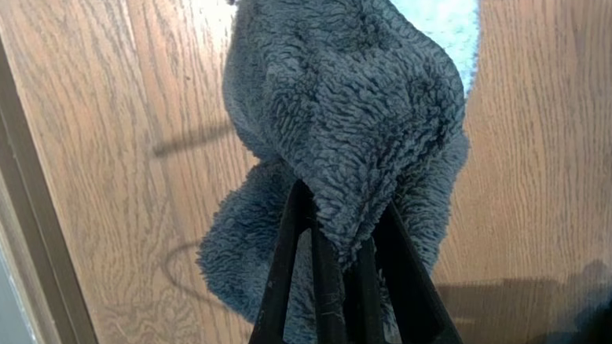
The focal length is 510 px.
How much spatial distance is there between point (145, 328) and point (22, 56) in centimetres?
30.9

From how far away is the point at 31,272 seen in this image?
47.6 cm

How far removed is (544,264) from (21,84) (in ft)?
1.81

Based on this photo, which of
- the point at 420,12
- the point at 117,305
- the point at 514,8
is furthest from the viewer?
the point at 117,305

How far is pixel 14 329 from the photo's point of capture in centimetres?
45.9

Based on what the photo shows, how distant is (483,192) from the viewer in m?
0.52

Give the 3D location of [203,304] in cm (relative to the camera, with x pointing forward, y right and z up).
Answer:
(55.9, -11.4, -14.7)

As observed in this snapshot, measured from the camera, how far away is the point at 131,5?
0.46 meters

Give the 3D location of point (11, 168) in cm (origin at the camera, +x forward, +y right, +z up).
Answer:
(46.1, -26.7, 0.3)

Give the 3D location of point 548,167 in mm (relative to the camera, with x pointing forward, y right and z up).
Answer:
(509, 237, 4)

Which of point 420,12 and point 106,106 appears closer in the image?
point 420,12

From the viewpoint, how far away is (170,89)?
1.582ft

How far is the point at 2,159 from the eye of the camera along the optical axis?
450 mm

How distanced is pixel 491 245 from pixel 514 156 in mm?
97

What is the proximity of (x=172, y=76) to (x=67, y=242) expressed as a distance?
0.21 m

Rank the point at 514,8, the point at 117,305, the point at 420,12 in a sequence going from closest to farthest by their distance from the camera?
the point at 420,12 < the point at 514,8 < the point at 117,305

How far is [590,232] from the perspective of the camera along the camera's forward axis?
53.2 centimetres

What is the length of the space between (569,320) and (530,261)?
93mm

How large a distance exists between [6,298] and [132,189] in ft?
0.49

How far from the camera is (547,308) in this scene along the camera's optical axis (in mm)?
563

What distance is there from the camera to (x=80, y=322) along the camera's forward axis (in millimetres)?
547

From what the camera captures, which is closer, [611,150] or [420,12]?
[420,12]
